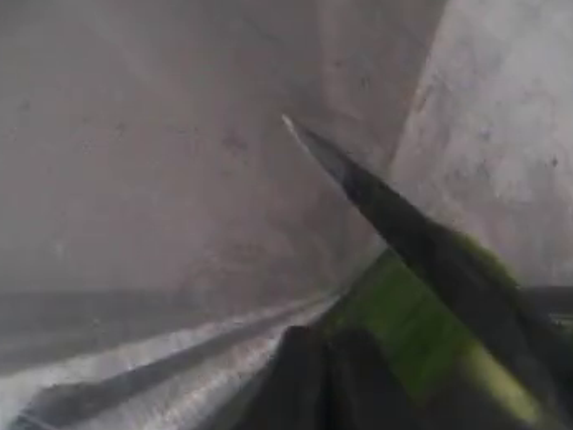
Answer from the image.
> Let me check the distance from the black knife blade at pixel (387,215) to the plate at pixel (124,58).
Approx. 7.5 centimeters.
> depth from camera for the plate at pixel (124,58)
Approx. 19.7 centimeters.
> please estimate depth for the black knife blade at pixel (387,215)
Approx. 20.4 centimeters.
> Estimate how far from the lens the surface at (314,181) is.
Approx. 20.2 centimeters.
> Camera distance of the surface at (238,124)?
Approx. 20.0 centimeters.
> Kindly provide the distance between the surface at (540,303) and the surface at (238,124).
Approx. 9.0 centimeters.
> Please tell me the depth of the surface at (0,250) as seen from the camera.
Approx. 18.5 centimeters.
